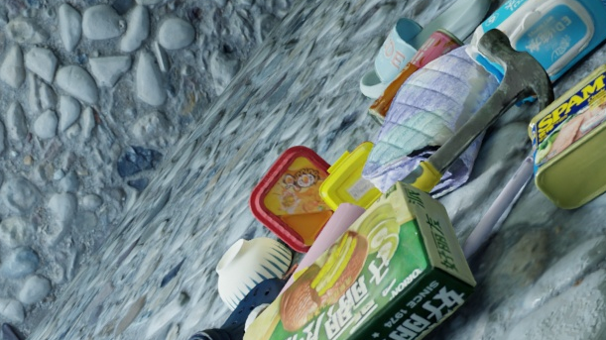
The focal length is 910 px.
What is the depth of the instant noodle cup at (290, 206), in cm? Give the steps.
Edges: (326, 161), (271, 231)
Physical size parallel to the image plane ≈ 11.9 cm
Size in pixels = √((326 − 271)² + (231 − 161)²) = 89 px
Distance from the camera = focal length × physical size ÷ size in pixels = 910 × 11.9 ÷ 89 = 121.7 cm
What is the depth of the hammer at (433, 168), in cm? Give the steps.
Edges: (287, 282), (550, 83)
Physical size parallel to the image plane ≈ 32.8 cm
Size in pixels = √((550 − 287)² + (282 − 83)²) = 330 px
Distance from the camera = focal length × physical size ÷ size in pixels = 910 × 32.8 ÷ 330 = 90.4 cm
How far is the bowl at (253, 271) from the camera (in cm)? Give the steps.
Edges: (219, 296), (291, 250)
Physical size parallel to the image plane ≈ 11.9 cm
Size in pixels = √((291 − 219)² + (296 − 250)²) = 85 px
Distance from the camera = focal length × physical size ÷ size in pixels = 910 × 11.9 ÷ 85 = 127.4 cm
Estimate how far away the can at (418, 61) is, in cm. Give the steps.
Edges: (369, 112), (453, 33)
Physical size parallel to the image plane ≈ 15.4 cm
Size in pixels = √((453 − 369)² + (112 − 33)²) = 115 px
Distance from the camera = focal length × physical size ÷ size in pixels = 910 × 15.4 ÷ 115 = 121.9 cm
